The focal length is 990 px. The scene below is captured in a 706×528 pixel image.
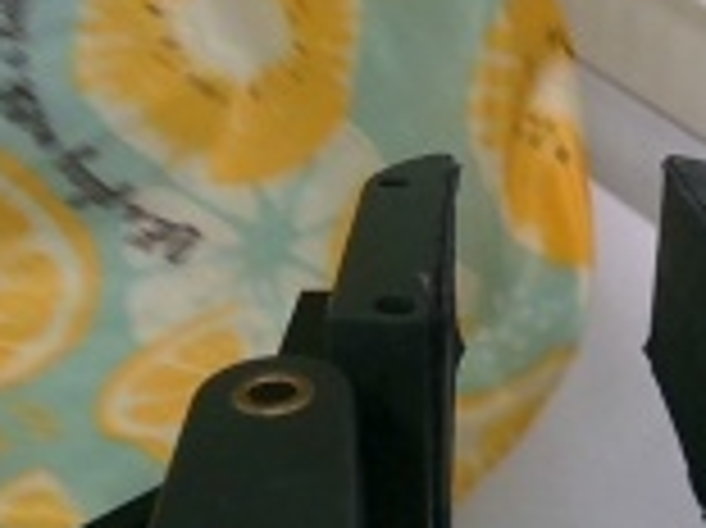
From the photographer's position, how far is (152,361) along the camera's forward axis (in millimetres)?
159

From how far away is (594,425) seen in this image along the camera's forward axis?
163 millimetres

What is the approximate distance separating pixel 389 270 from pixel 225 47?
0.095 metres

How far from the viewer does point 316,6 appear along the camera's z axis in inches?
6.32

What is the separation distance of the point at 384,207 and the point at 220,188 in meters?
0.079

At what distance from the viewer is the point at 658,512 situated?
15.3 cm

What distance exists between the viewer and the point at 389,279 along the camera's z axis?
3.20 inches

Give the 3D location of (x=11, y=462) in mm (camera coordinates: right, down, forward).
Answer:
(-46, 27, 144)

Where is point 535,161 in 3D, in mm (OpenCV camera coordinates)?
(26, -15, 139)

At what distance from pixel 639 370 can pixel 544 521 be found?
1.22 inches

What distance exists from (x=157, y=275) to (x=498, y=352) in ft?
0.216

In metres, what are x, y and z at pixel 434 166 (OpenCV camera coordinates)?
(0.009, -0.010, 0.104)

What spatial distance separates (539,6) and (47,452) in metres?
0.096

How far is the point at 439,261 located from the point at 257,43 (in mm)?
92

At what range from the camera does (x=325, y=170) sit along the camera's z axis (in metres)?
0.165

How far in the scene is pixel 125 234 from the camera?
0.168 meters

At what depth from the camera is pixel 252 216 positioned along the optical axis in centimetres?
16.8

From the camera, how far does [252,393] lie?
74 millimetres
